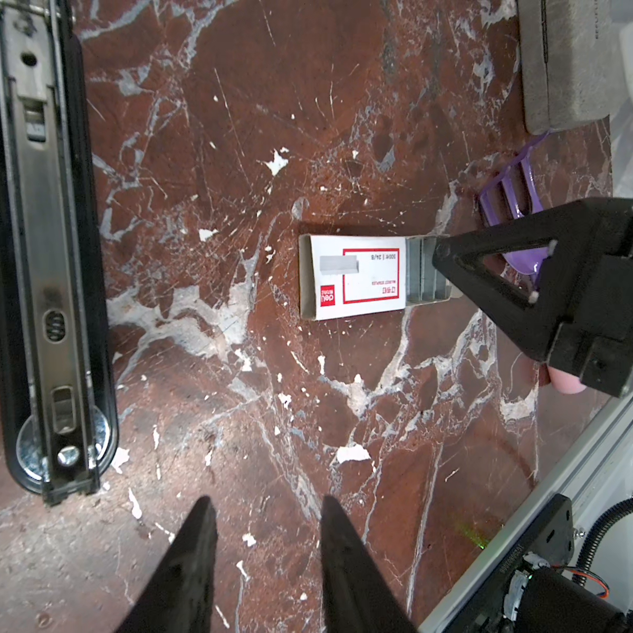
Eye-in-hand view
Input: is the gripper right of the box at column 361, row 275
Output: no
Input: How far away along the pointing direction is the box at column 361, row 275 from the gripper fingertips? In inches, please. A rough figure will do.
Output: 5 inches
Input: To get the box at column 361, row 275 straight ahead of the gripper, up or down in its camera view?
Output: up
